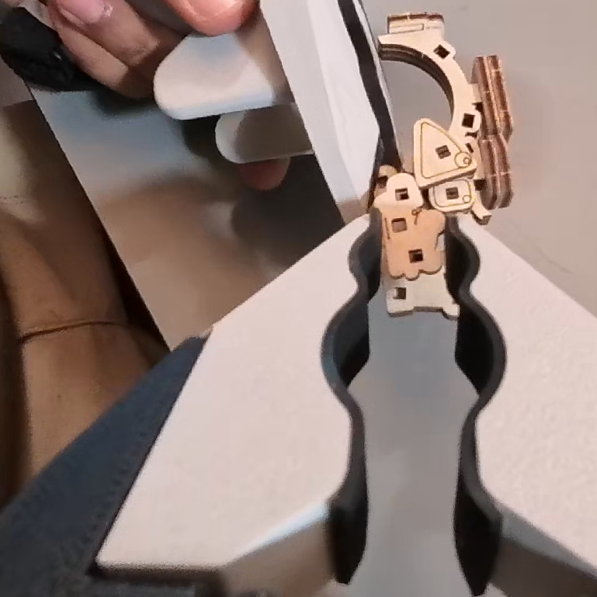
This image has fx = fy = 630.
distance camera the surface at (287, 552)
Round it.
about 7 cm

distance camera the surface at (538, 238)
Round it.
about 21 cm

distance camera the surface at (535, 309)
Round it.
about 10 cm

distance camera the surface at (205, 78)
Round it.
about 18 cm

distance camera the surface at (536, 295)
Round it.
about 10 cm

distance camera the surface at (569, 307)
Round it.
about 10 cm

